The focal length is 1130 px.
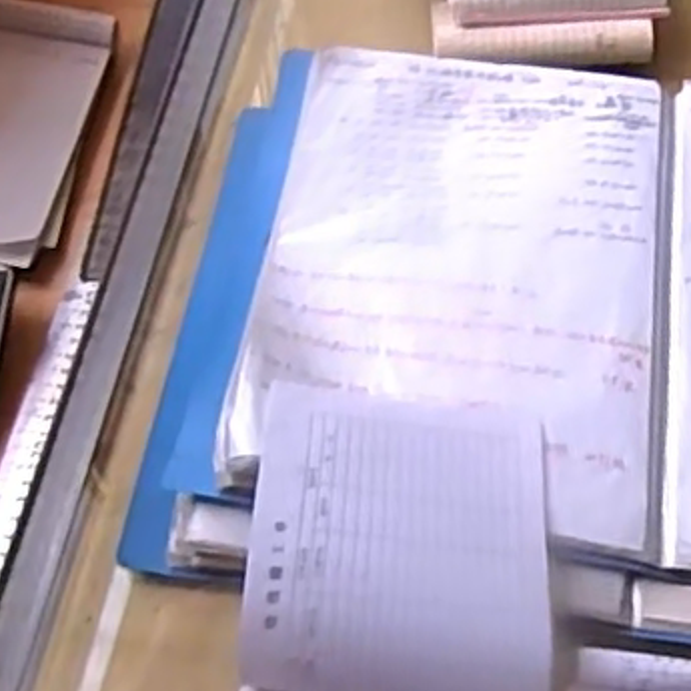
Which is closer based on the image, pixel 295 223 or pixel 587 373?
pixel 587 373

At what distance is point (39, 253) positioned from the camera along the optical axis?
0.670 metres

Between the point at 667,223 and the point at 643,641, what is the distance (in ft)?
0.771

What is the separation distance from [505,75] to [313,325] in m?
0.203

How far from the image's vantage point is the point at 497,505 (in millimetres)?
527

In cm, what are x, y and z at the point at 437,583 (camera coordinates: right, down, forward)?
(4.1, 10.5, 50.4)

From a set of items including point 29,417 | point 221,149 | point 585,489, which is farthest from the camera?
point 221,149

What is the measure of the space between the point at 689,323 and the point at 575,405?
85 millimetres

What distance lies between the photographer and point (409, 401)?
0.567 meters

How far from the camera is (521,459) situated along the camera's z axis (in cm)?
54.2

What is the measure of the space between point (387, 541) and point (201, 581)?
10.6 cm

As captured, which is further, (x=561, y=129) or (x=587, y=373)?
(x=561, y=129)

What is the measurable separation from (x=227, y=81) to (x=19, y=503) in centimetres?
30.8

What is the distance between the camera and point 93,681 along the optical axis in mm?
545

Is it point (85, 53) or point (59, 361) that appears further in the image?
point (85, 53)

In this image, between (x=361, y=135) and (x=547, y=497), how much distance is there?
252 millimetres

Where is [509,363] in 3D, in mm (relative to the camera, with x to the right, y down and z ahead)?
(84, 9, 576)

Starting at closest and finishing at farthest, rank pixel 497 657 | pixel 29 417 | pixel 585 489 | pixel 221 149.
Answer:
pixel 497 657, pixel 585 489, pixel 29 417, pixel 221 149

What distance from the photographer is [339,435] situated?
54.3cm

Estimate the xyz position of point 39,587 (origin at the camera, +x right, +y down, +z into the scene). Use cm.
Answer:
(-15.1, 11.9, 57.0)

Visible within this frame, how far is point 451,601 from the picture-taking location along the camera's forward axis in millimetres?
501

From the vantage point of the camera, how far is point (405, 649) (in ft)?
1.628

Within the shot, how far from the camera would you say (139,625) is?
1.827 feet
